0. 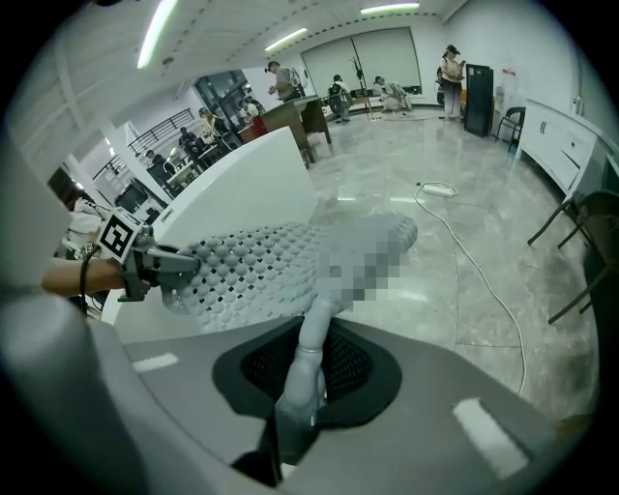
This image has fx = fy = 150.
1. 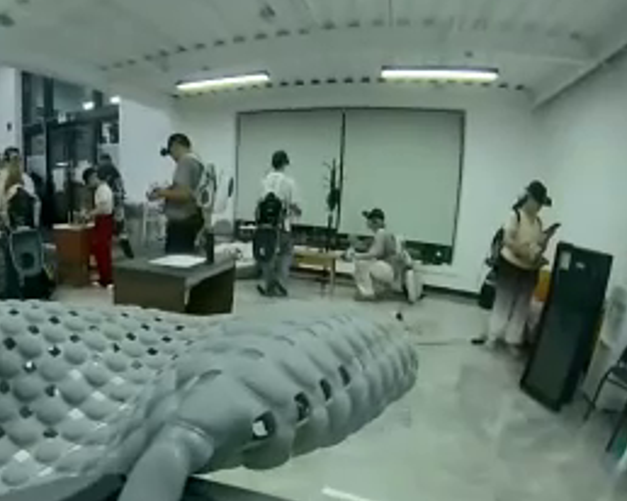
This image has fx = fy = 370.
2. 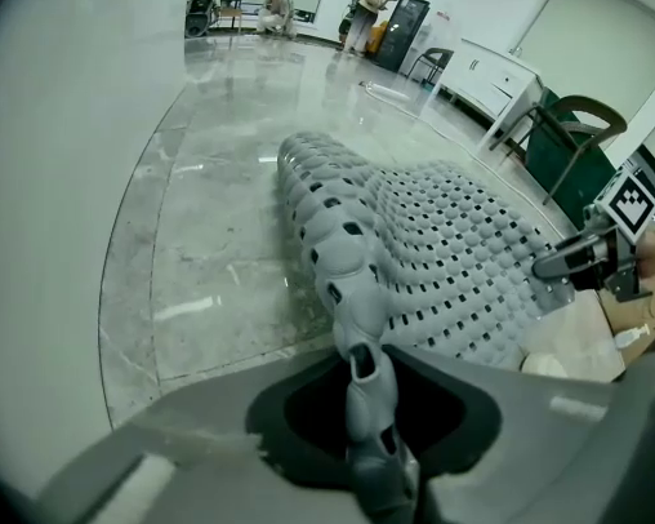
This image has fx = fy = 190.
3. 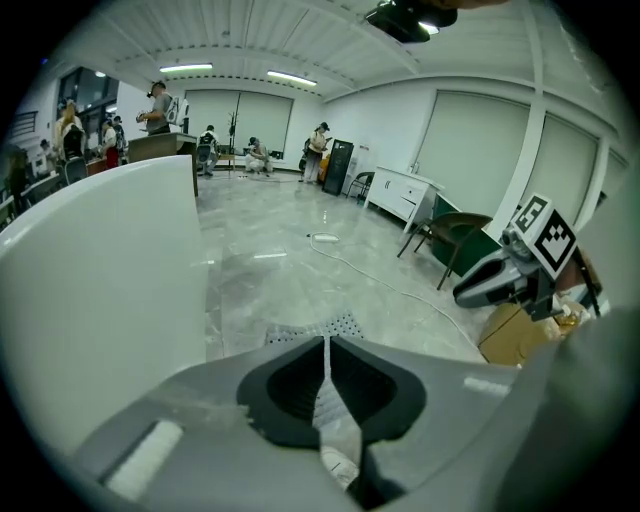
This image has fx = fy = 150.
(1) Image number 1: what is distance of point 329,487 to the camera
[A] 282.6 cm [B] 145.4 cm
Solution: [B]
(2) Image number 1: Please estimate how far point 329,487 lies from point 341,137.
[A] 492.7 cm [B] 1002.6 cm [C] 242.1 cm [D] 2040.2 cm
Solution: [A]
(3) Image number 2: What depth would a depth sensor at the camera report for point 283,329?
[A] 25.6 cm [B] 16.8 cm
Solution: [B]
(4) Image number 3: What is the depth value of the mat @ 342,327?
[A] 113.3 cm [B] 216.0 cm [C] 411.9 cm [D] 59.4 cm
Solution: [D]
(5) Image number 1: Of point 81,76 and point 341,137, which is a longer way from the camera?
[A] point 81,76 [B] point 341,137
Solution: [B]
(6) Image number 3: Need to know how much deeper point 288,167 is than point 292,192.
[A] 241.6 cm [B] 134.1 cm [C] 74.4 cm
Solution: [A]
